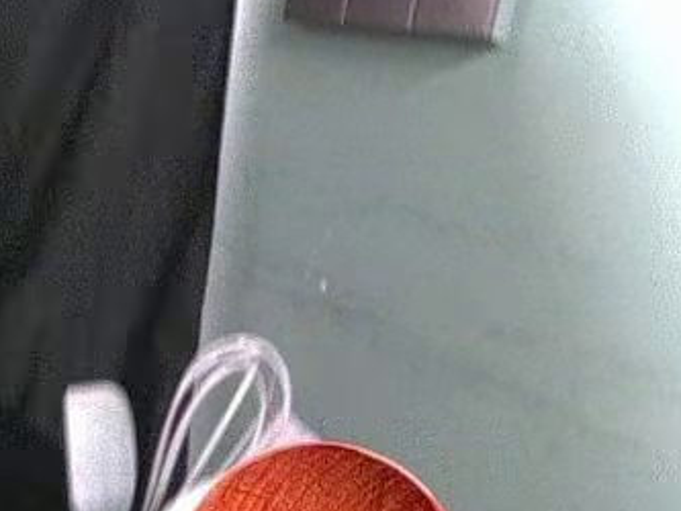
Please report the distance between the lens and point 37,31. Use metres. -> 0.83 metres
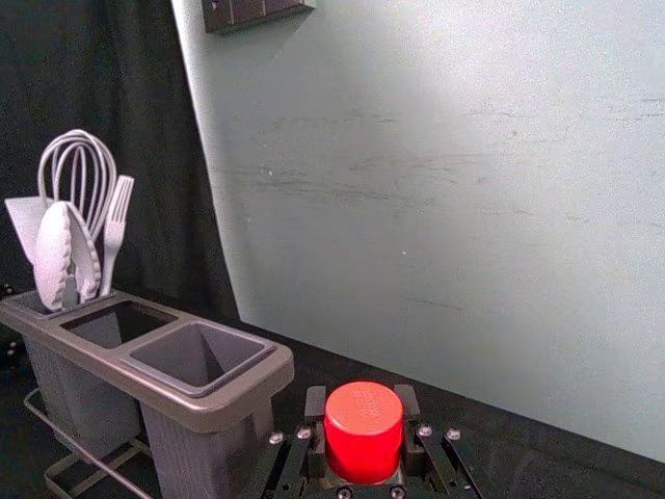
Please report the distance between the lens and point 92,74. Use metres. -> 0.80 metres
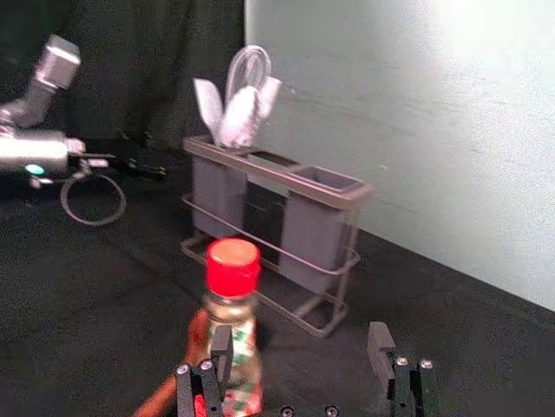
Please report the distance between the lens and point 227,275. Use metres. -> 0.19 metres
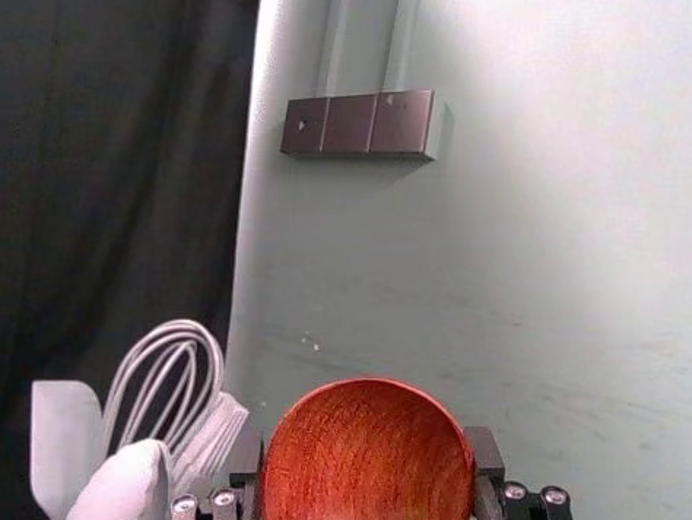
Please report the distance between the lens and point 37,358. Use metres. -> 0.81 metres
